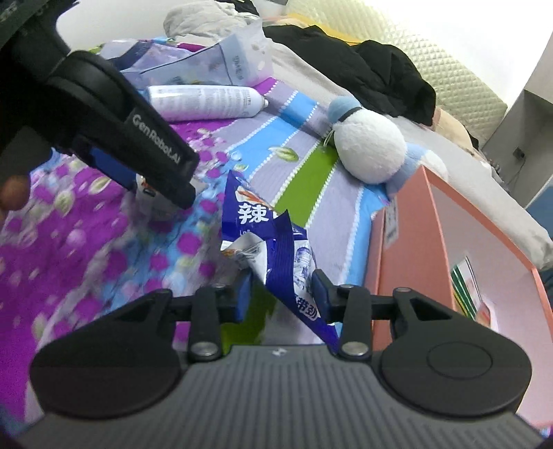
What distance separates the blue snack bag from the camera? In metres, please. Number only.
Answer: 0.139
